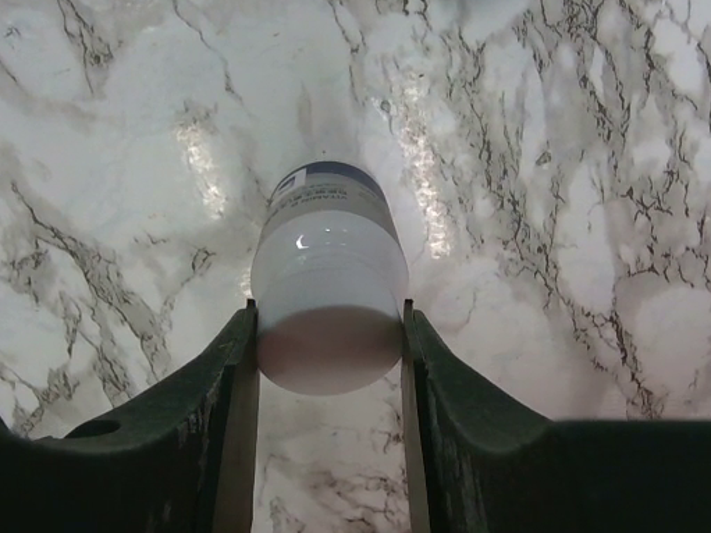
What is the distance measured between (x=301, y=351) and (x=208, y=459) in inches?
2.29

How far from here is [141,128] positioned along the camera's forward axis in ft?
0.691

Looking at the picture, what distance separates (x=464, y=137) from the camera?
219mm

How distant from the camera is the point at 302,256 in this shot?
0.474ft

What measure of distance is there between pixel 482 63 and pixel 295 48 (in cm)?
7.1

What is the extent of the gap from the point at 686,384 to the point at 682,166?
0.122 metres

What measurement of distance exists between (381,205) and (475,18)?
0.080 metres

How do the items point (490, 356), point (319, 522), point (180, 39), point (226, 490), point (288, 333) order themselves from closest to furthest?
point (226, 490) → point (288, 333) → point (180, 39) → point (490, 356) → point (319, 522)

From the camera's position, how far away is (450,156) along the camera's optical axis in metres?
0.222

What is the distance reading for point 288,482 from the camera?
0.298 m

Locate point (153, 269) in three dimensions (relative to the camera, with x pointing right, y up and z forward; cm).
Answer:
(-8.8, -0.1, 23.8)

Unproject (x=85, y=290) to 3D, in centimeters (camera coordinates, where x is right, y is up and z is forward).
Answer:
(-11.9, -1.0, 24.1)

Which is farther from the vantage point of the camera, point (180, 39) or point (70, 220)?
point (70, 220)

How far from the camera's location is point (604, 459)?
0.109 ft

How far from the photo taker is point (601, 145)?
22.3cm

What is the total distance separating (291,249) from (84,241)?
12.7cm

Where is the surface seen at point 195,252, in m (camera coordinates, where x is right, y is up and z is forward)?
(-0.069, 0.006, 0.235)

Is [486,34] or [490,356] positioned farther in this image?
[490,356]

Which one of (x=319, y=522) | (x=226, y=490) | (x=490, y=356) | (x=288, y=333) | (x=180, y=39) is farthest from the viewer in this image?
(x=319, y=522)

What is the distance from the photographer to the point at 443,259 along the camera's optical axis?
243mm

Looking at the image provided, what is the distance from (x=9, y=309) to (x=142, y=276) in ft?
0.208

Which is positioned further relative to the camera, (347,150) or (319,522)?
(319,522)

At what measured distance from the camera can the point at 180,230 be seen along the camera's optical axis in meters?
0.230
